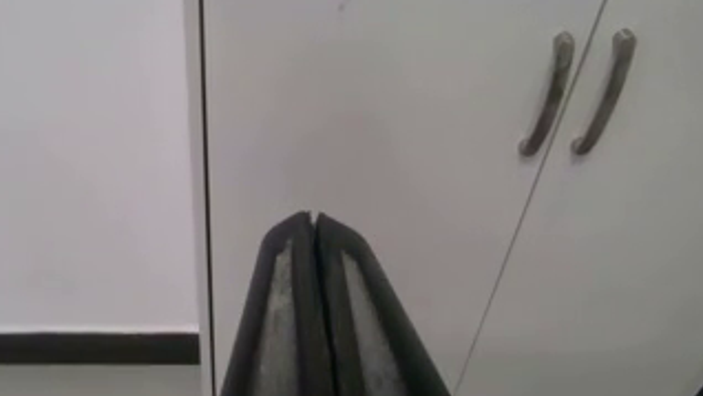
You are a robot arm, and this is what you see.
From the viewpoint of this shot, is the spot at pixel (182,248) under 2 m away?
Yep.
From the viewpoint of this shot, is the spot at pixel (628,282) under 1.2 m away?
Yep.
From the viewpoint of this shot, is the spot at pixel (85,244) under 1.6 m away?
Yep.
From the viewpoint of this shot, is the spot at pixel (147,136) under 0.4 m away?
Nope.
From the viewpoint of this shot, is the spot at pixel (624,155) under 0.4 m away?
Nope.
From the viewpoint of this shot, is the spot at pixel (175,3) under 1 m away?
Yep.
